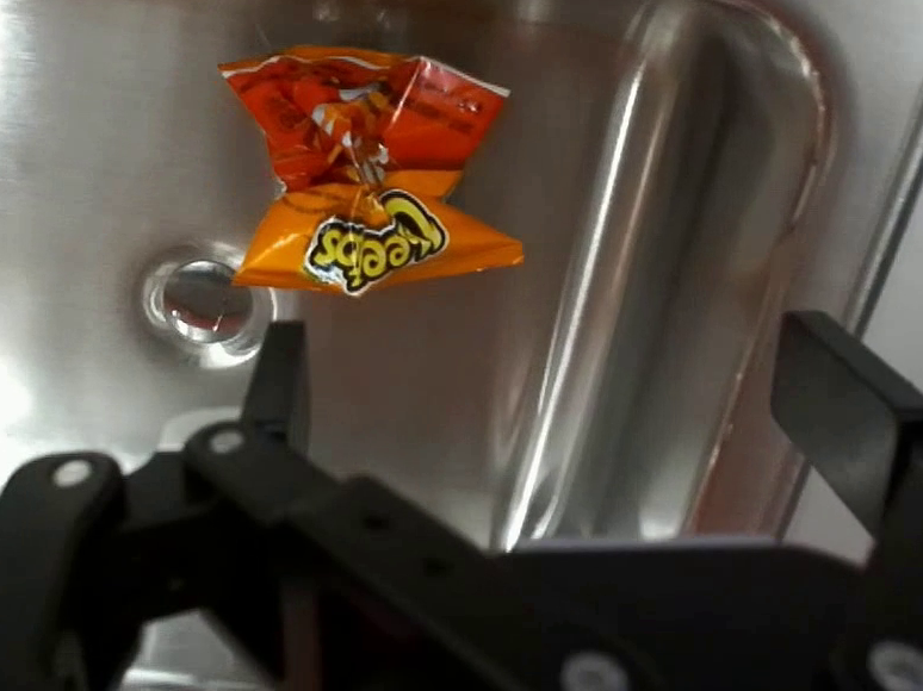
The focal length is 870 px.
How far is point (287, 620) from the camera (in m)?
0.099
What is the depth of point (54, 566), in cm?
9.1
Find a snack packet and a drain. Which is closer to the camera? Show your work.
Snack packet: at (372, 117), depth ~ 34.2 cm
Drain: at (208, 313), depth ~ 42.1 cm
Comparison: 34.2 < 42.1
Answer: snack packet
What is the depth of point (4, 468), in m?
0.450
